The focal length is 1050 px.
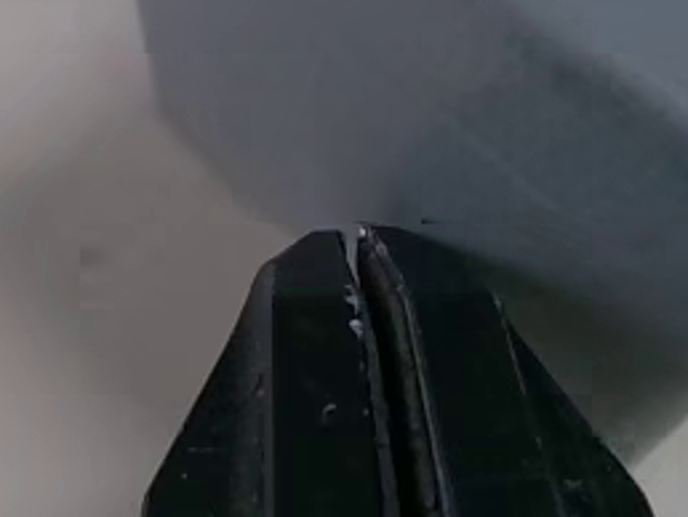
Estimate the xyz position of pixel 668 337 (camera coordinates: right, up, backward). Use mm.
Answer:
(24, -6, -81)

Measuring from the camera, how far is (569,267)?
81mm

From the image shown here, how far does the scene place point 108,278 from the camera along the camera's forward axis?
0.118 metres

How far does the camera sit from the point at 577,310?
0.083 metres

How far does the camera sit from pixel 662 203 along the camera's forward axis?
0.240 ft

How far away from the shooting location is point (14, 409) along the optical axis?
0.363 feet

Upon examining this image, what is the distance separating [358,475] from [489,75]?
0.100ft

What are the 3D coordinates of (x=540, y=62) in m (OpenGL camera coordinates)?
(0.013, 0.014, -0.073)

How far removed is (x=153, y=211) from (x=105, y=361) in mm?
19

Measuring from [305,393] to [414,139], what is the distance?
2.6cm

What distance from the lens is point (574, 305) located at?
82mm

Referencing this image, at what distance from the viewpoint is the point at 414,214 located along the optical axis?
0.091 metres

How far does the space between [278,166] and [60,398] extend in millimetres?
34

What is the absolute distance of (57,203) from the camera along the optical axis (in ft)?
0.402

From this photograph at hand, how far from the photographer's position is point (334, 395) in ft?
0.232

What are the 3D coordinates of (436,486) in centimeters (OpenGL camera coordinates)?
(0.5, -1.4, -6.5)

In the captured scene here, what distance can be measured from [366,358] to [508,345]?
1.0 cm

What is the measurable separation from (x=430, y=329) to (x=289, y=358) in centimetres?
1.1
